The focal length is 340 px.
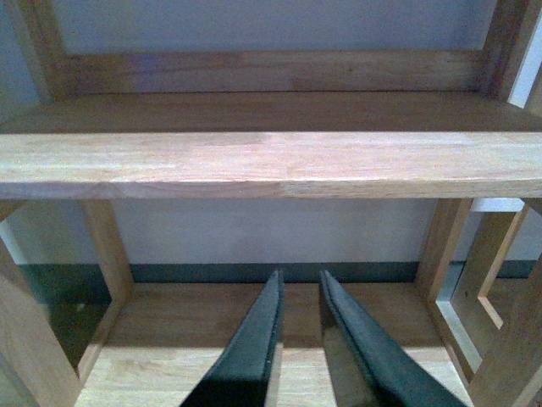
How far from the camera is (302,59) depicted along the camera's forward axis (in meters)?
0.491

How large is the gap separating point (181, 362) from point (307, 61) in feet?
1.780

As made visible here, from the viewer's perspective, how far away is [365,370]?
2.69 inches

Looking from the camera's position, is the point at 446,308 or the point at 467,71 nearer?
the point at 467,71

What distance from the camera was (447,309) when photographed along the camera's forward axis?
0.695 m

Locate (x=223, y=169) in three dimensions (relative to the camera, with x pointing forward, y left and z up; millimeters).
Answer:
(284, 40, 32)

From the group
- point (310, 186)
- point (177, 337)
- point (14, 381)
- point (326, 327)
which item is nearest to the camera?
point (326, 327)

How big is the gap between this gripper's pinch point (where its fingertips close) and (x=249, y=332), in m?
0.030

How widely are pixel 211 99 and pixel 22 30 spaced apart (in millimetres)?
253

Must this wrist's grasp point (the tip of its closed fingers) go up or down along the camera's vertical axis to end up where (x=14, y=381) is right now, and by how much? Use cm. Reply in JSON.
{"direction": "down", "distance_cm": 18.3}

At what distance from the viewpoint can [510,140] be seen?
337mm

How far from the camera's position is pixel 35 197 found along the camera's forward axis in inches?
11.05

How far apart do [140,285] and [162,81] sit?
0.445 m

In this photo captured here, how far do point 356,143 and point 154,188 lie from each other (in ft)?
0.631

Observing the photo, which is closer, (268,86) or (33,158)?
(33,158)

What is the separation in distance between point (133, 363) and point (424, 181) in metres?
0.577

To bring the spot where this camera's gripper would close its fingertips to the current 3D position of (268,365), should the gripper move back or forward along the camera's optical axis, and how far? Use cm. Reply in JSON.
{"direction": "back", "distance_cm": 3.5}

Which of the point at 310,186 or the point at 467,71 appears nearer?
the point at 310,186

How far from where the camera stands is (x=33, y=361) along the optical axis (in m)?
0.425

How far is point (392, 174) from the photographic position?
0.892 feet

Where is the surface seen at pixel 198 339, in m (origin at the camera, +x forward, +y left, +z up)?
(0.628, 0.135, -0.248)

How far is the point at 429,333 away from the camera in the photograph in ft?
2.072

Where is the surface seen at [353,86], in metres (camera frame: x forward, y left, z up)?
(0.511, -0.126, 0.183)

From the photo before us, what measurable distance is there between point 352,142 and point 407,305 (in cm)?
48.0

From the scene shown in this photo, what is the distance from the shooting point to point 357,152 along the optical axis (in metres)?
0.311

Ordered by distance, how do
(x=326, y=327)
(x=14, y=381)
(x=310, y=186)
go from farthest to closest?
(x=14, y=381)
(x=310, y=186)
(x=326, y=327)

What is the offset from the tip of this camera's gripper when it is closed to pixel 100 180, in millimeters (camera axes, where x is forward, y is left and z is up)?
(173, 147, 44)
